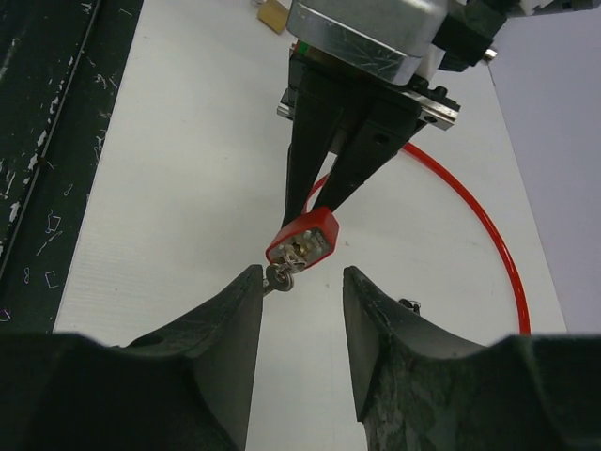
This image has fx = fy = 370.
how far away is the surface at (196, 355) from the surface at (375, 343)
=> around 3.8 centimeters
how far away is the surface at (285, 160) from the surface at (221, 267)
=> around 15.7 centimeters
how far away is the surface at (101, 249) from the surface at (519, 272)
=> around 59.0 centimeters
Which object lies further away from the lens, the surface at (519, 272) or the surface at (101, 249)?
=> the surface at (519, 272)
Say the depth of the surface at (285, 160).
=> around 43.2 centimeters
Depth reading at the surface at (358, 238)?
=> around 44.2 centimeters
